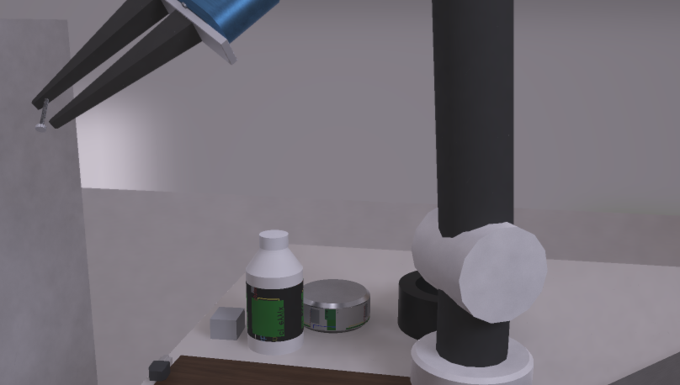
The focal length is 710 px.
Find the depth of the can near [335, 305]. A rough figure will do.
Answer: approximately 77 cm
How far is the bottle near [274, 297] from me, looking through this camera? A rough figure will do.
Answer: approximately 72 cm
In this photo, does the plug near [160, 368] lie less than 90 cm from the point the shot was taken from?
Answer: yes
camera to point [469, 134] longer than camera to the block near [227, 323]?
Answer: no
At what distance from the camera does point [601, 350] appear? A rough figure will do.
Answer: approximately 74 cm
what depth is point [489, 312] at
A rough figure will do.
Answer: approximately 60 cm
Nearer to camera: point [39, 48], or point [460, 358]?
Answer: point [460, 358]
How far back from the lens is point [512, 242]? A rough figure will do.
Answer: approximately 59 cm
